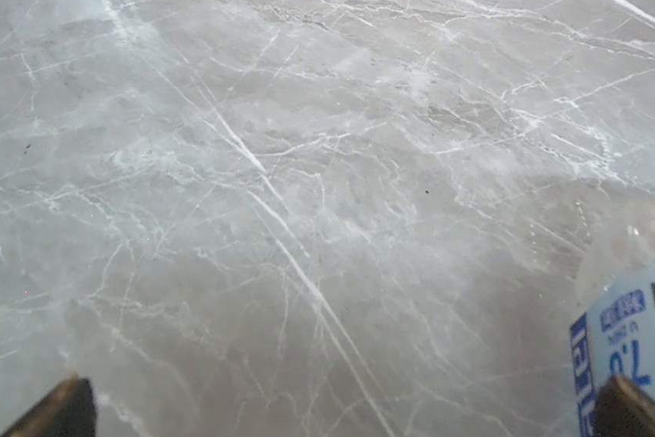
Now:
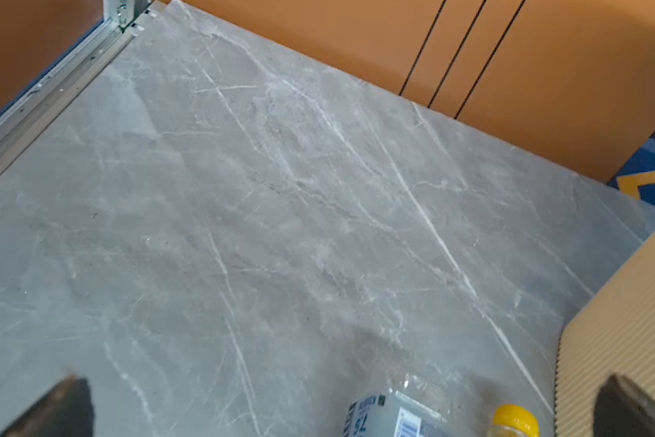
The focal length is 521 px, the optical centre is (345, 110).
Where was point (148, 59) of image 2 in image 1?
out of view
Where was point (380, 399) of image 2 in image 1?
out of view
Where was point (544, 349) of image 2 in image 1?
out of view
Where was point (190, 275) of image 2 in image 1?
[198, 188]
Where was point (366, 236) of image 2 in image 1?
[486, 35]
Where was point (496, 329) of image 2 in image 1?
out of view
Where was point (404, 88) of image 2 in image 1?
out of view
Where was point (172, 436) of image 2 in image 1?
out of view
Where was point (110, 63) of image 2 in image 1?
out of view
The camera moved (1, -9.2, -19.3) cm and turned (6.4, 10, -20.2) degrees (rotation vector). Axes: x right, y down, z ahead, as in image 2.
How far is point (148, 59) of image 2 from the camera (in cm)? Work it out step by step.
In image 1: out of view, so can't triangulate
Depth ≈ 52.9 cm
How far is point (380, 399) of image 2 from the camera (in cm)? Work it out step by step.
In image 1: out of view, so can't triangulate
Depth ≈ 31.8 cm
